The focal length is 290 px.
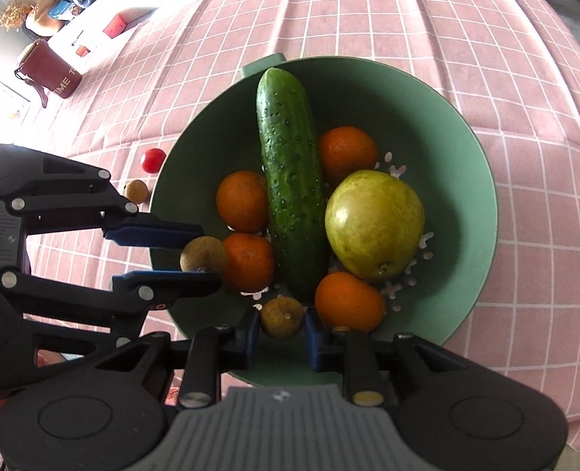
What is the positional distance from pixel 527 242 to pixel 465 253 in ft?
0.313

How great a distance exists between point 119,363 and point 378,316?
140 mm

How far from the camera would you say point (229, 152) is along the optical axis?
211 millimetres

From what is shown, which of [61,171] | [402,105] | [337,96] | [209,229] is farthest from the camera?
[209,229]

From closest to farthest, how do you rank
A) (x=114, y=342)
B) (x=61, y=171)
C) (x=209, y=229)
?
(x=114, y=342), (x=61, y=171), (x=209, y=229)

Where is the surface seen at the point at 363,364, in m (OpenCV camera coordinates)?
(0.021, 0.036, 0.075)

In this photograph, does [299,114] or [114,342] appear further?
[299,114]

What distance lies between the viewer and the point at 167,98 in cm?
32.7

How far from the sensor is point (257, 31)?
1.049ft

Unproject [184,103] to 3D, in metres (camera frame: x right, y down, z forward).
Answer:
(-0.124, -0.159, 0.311)

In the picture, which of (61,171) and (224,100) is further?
(224,100)

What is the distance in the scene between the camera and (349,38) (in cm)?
27.4

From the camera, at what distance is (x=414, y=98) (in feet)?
0.514

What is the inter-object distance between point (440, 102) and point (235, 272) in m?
0.166

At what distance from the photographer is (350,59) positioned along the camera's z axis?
16.2 cm

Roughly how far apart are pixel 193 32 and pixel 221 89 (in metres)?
0.184

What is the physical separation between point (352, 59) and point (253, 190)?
11.1 centimetres

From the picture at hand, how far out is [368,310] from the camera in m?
0.162

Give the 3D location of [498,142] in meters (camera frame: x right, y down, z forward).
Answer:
(0.181, -0.082, 0.200)

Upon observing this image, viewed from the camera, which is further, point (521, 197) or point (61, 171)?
point (521, 197)

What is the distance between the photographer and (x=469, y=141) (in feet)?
0.433

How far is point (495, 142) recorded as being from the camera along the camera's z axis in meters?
0.200
